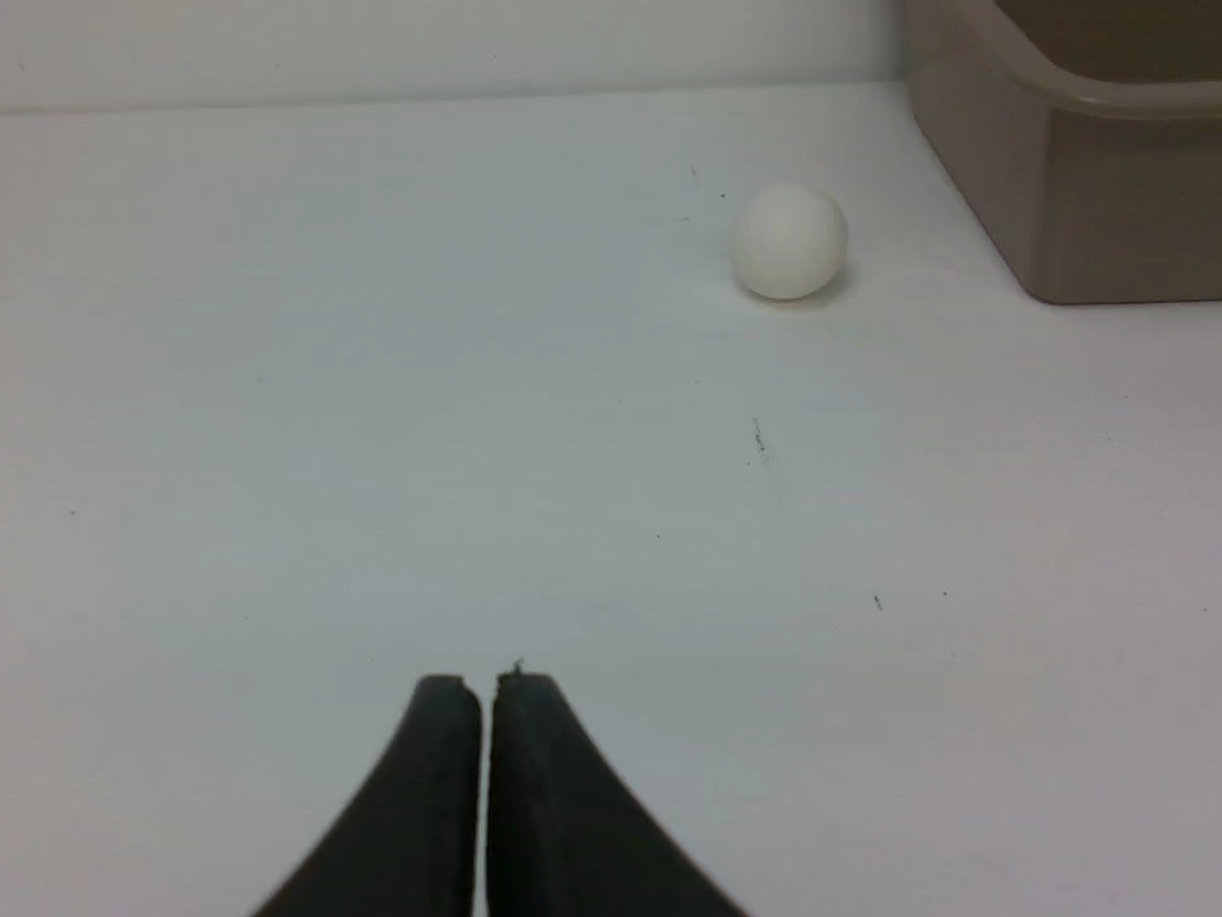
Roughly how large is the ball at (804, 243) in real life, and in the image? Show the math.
True size ~ 4.0 cm
Opposite edges: (730, 243), (848, 243)
Apparent size = 848 - 730 = 118 px
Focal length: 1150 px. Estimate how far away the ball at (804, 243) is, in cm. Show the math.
Depth = focal length * true size / apparent size = 1150 * 4.0 / 118 = 39.0 cm
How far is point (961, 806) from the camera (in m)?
0.261
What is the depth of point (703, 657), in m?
0.295
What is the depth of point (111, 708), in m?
0.289
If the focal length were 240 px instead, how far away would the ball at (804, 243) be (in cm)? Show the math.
Depth = focal length * true size / apparent size = 240 * 4.0 / 118 = 8.1 cm
